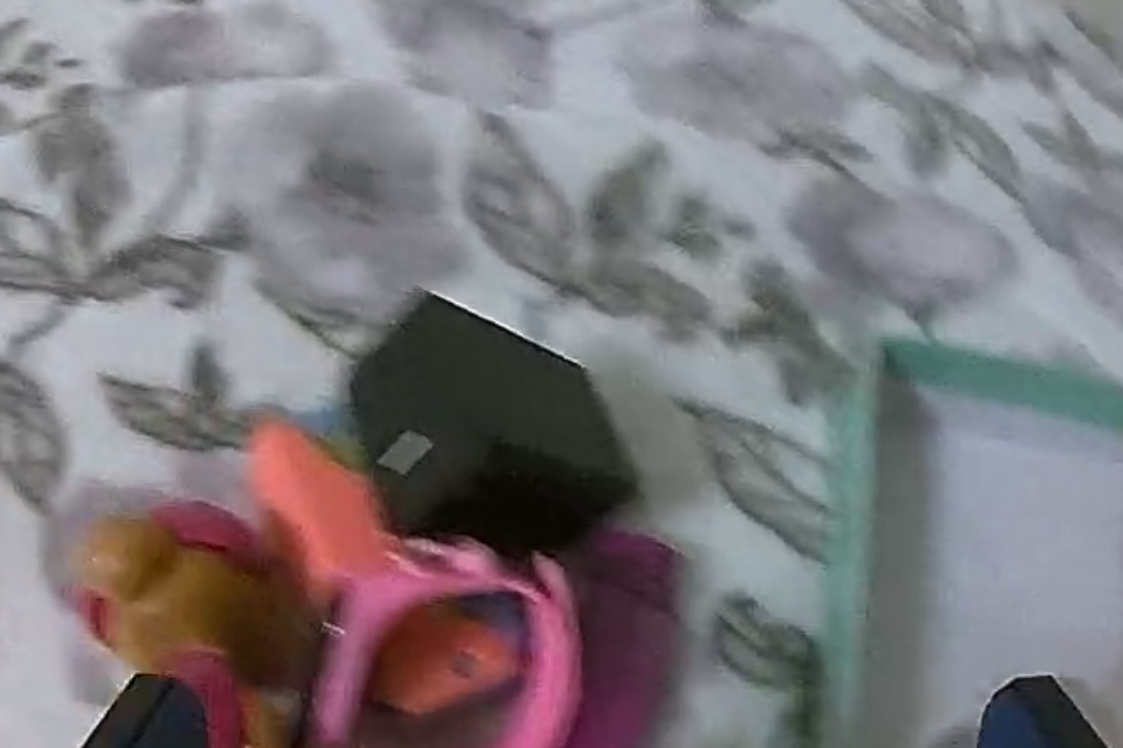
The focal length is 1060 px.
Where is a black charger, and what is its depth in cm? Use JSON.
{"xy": [490, 442], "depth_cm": 19.0}
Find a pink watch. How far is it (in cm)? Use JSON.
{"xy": [447, 683], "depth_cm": 19.9}
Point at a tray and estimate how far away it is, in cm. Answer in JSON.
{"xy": [843, 597], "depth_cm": 21.7}
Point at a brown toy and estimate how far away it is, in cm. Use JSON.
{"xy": [155, 588], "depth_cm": 18.2}
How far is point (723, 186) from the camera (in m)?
0.29
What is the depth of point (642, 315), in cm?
27.3
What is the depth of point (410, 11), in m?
0.32
